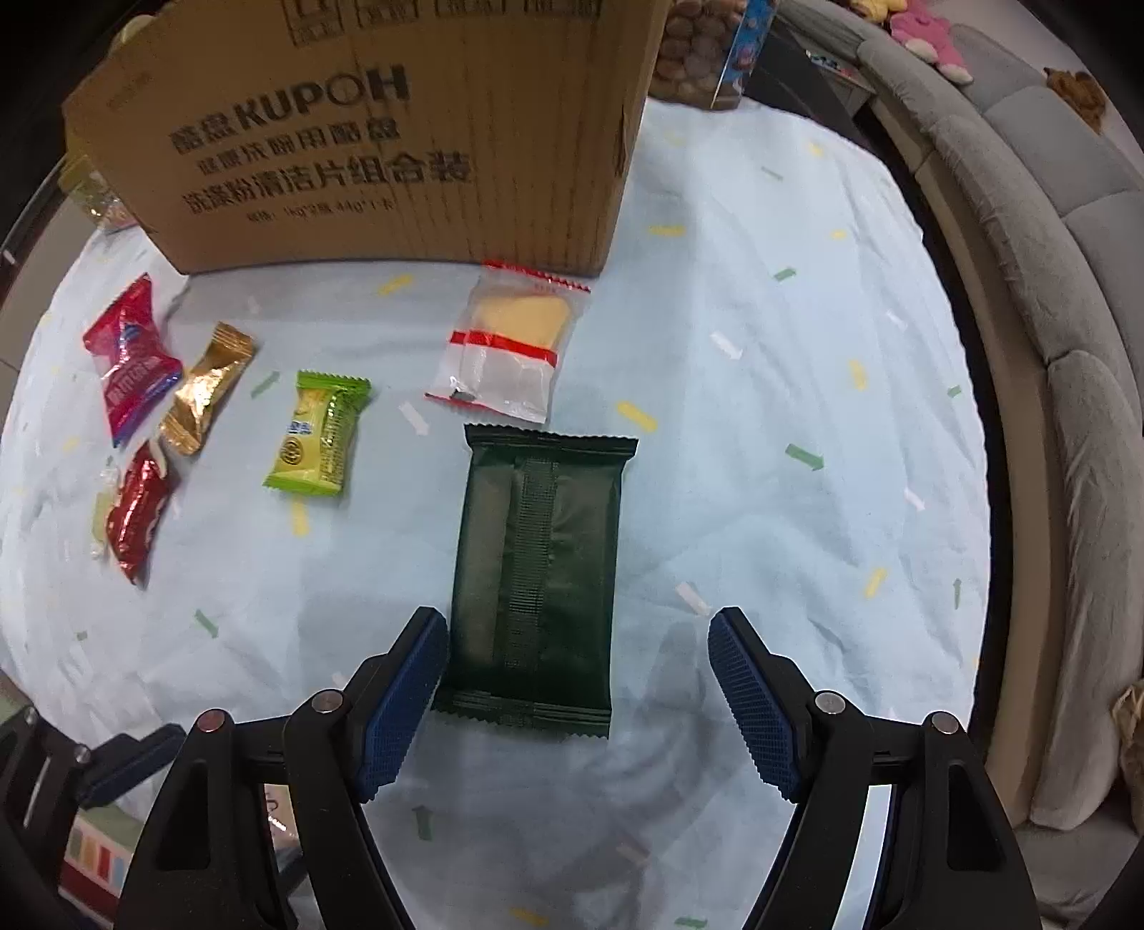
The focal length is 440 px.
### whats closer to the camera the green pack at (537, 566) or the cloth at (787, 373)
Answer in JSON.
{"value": "green pack"}

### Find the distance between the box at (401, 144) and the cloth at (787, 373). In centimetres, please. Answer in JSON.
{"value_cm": 16.1}

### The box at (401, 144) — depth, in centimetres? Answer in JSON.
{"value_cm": 9.4}

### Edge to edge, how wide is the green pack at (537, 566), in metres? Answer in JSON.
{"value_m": 0.048}

